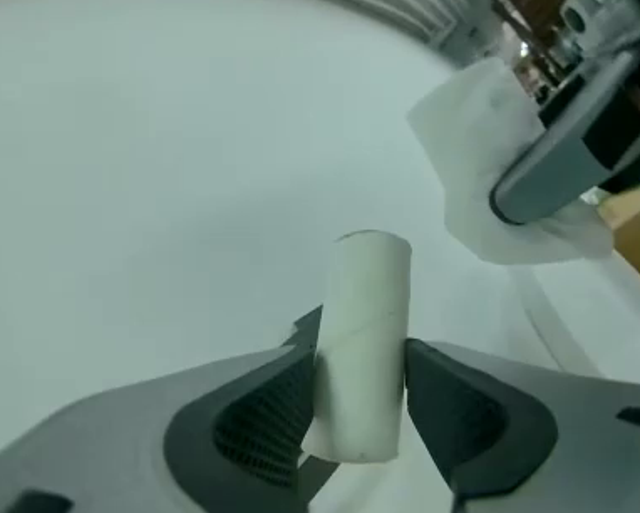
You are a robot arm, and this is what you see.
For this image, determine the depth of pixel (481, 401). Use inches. about 2.5in
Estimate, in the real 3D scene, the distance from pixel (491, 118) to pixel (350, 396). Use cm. about 15.0cm
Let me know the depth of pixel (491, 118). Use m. about 0.097m
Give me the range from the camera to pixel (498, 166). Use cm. about 10.5cm
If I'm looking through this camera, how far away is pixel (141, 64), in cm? about 30.4cm
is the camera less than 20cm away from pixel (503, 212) yes
